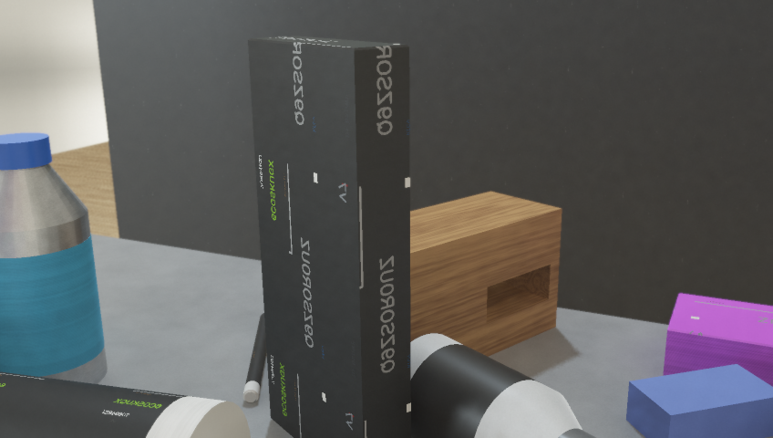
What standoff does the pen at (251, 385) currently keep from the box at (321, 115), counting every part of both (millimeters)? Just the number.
17
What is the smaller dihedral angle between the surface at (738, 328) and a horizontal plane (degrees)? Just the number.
0
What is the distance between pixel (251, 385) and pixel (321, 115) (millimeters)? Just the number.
169
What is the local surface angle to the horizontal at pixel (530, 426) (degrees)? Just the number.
43
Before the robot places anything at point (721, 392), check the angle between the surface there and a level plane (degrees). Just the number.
0
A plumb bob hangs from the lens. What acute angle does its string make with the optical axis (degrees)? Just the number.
74
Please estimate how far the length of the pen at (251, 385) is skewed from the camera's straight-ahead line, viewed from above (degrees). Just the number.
4
